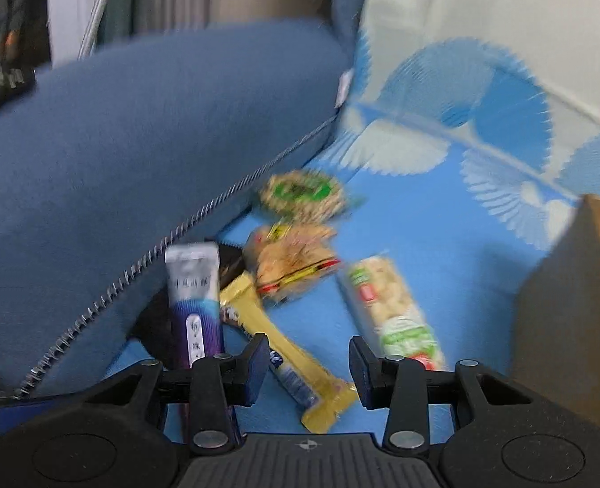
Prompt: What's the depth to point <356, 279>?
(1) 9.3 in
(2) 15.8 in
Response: 1

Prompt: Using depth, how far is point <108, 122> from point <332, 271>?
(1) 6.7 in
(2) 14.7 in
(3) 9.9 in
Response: 1

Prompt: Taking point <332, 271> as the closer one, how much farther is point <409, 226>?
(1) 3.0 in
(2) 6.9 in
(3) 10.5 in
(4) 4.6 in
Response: 4

